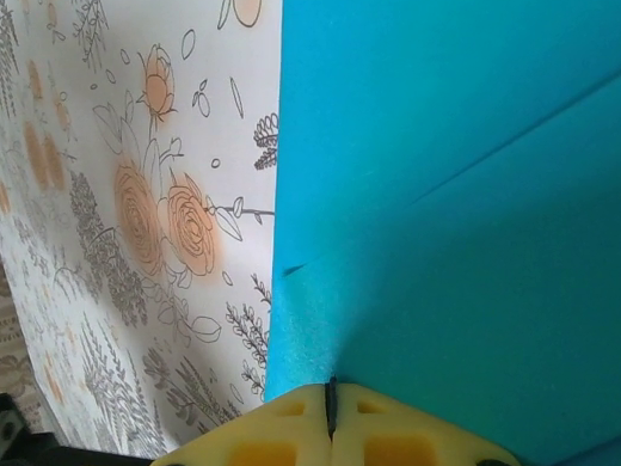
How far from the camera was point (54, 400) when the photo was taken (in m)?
0.526

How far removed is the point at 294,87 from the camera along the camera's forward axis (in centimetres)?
8.0

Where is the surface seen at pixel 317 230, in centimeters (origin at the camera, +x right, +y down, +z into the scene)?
(0.1, -0.1, 8.4)

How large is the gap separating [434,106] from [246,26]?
46 millimetres

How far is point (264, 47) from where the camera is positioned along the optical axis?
8.6cm

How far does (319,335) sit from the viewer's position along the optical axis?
91mm

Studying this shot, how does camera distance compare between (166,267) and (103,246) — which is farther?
(103,246)

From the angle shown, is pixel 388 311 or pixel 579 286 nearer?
pixel 579 286

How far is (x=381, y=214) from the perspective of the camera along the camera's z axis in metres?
0.071

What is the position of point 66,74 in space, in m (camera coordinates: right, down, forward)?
(-0.096, -0.062, 0.184)

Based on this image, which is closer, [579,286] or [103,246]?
[579,286]

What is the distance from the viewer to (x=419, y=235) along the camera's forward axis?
0.217 feet

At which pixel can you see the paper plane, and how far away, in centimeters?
(478, 159), 5.7 centimeters

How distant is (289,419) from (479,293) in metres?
0.037

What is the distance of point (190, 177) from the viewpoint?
12.3cm

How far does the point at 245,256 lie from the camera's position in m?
0.110

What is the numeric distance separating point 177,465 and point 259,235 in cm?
5.1

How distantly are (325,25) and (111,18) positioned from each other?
3.71 inches
